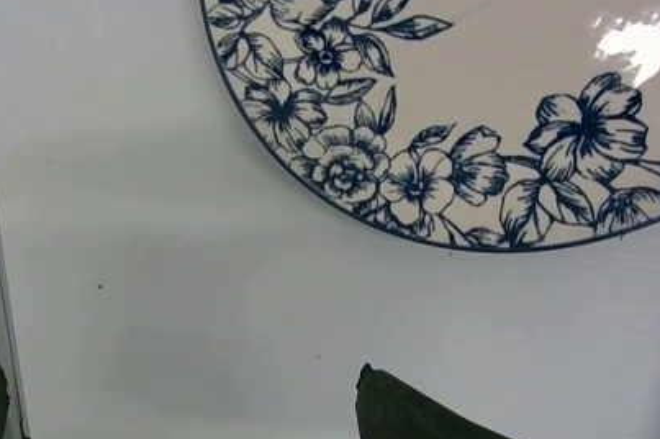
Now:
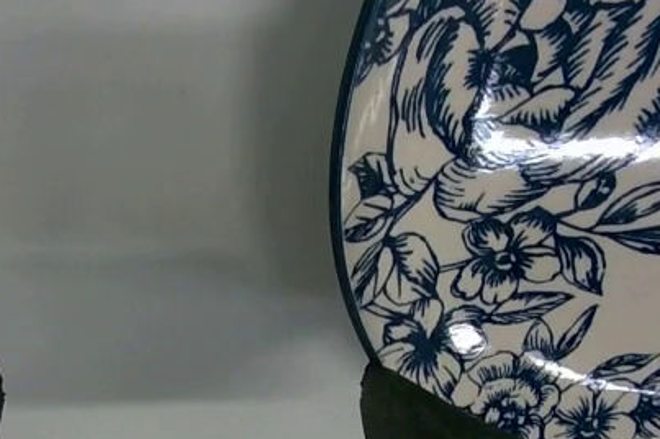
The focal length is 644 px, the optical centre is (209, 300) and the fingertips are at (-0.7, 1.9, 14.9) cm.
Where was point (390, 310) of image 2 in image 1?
[250, 78]
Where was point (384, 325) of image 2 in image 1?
[245, 86]
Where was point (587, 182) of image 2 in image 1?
out of view
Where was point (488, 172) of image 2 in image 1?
out of view
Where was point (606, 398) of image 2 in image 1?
[426, 166]
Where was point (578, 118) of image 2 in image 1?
out of view
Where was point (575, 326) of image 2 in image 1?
[386, 105]
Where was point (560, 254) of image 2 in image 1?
[358, 48]
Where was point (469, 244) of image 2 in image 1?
[300, 46]
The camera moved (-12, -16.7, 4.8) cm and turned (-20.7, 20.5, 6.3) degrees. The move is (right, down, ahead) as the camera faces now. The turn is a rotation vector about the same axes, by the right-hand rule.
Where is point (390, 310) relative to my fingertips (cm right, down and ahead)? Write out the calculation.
Same point in image 1: (250, 78)
Lens distortion: small
Without the rotation = (250, 78) rotated by (20.7, -20.5, -6.3) degrees = (-56, -251)
Disparity in y = -251 − 310 = -561 px
Pixels from centre = -251 − 300 = -551 px
Depth = (focal length × move down − pixels from centre × move ahead) / disparity = (644 × (-16.7) − (-551) × 4.8) / (-561) = (-10754.8 − (-2644.8)) / (-561) = -8110 / (-561) = 14.5 cm
Right of the camera = (x − centre x) × depth / focal length = (390 − 209) × 14.5 / 644 = 4.1 cm
Down from the camera = (y − centre y) × depth / focal length = (310 − 300) × 14.5 / 644 = 0.2 cm
Offset = (right, down, depth) − fingertips = (4.1, 0.2, 14.5) − (-0.7, 1.9, 14.9) = (4.8, -1.7, -0.4) cm
Would closing now pinch that exact spot? maybe
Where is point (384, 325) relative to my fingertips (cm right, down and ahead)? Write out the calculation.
Same point in image 1: (245, 86)
Lens distortion: small
Without the rotation = (245, 86) rotated by (20.7, -20.5, -6.3) degrees = (-61, -239)
Disparity in y = -239 − 325 = -564 px
Pixels from centre = -239 − 300 = -539 px
Depth = (focal length × move down − pixels from centre × move ahead) / disparity = (644 × (-16.7) − (-539) × 4.8) / (-564) = (-10754.8 − (-2587.2)) / (-564) = -8167.6 / (-564) = 14.5 cm
Right of the camera = (x − centre x) × depth / focal length = (384 − 209) × 14.5 / 644 = 3.9 cm
Down from the camera = (y − centre y) × depth / focal length = (325 − 300) × 14.5 / 644 = 0.6 cm
Offset = (right, down, depth) − fingertips = (3.9, 0.6, 14.5) − (-0.7, 1.9, 14.9) = (4.6, -1.3, -0.4) cm
Would closing now pinch that exact spot? maybe
